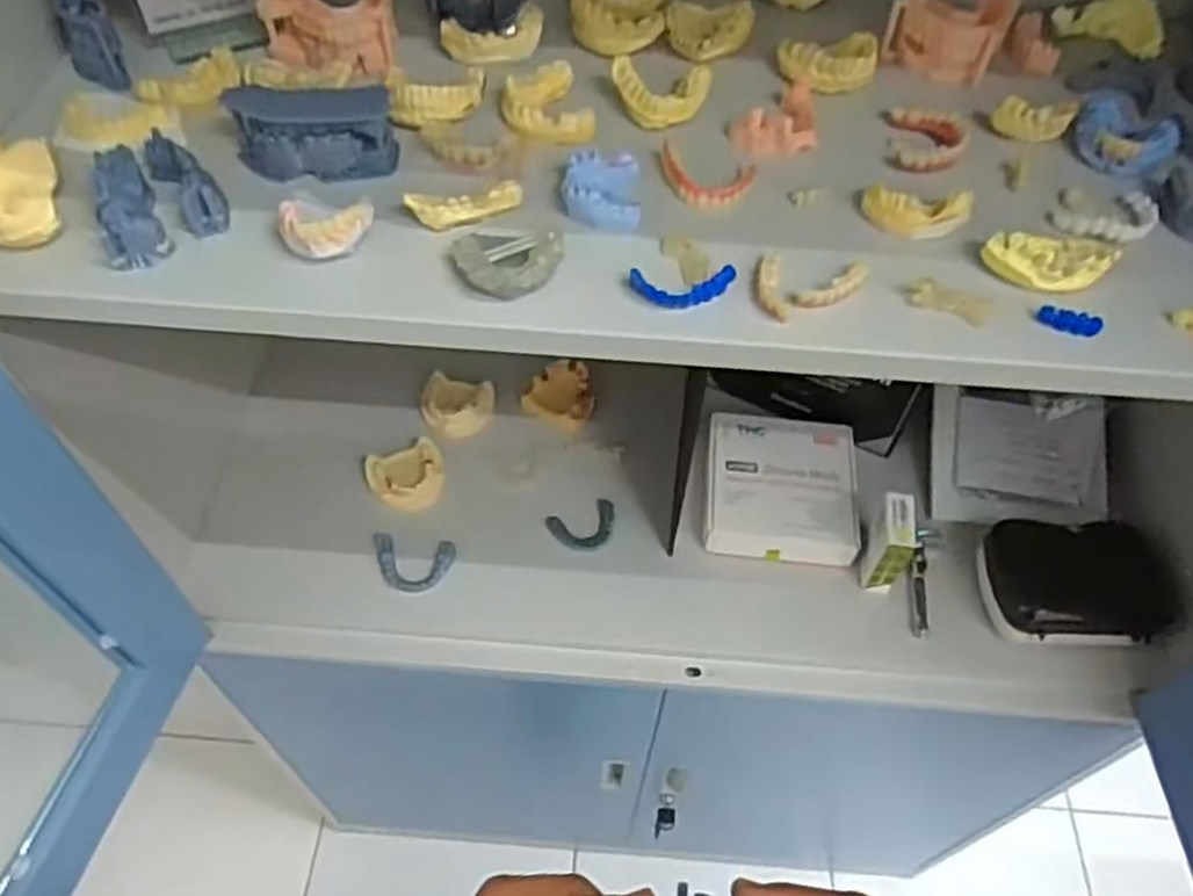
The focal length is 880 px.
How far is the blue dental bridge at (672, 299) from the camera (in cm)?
47.2
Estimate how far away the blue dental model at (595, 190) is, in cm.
50.9
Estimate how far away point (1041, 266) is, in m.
0.469
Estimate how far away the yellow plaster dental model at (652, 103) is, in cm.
55.9
